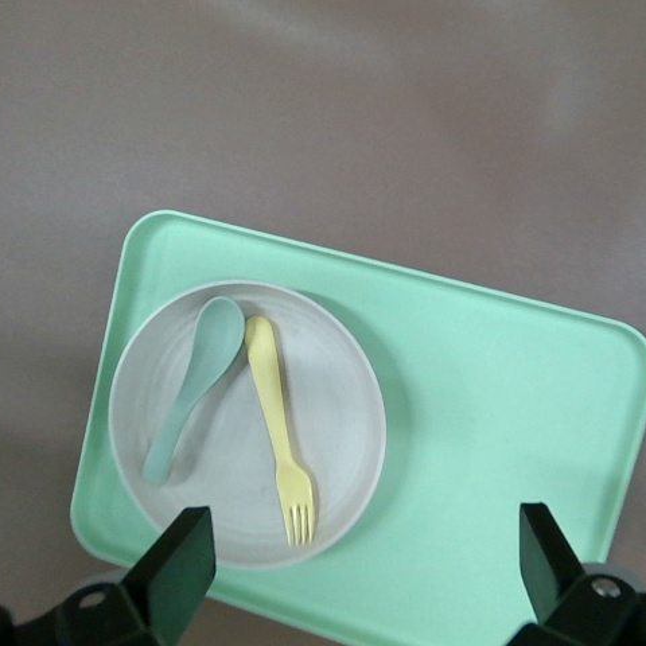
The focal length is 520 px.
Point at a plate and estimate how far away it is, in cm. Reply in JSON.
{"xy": [224, 470], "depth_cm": 38.0}
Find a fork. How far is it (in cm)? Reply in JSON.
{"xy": [292, 478], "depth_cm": 36.9}
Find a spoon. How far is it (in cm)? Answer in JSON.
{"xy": [217, 342], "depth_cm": 36.4}
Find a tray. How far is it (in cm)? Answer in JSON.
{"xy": [520, 397], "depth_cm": 35.0}
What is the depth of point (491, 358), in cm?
35.2
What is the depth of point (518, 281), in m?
0.348
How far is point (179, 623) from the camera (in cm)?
12.6
